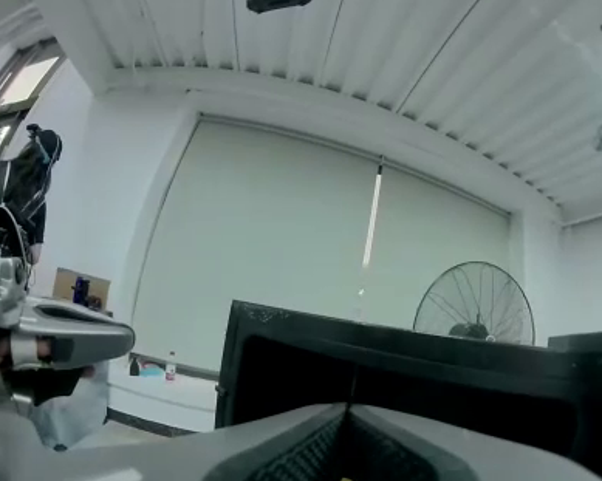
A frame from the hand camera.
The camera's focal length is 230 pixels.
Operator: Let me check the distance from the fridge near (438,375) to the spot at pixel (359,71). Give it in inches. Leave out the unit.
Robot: 87.5
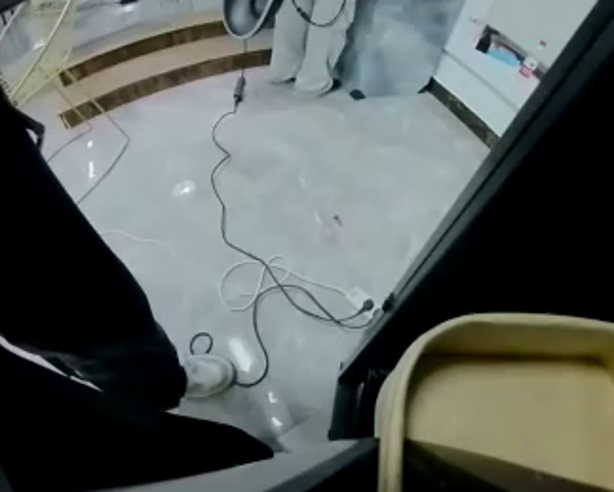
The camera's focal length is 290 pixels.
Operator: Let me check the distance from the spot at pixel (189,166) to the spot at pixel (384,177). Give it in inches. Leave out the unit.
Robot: 29.8
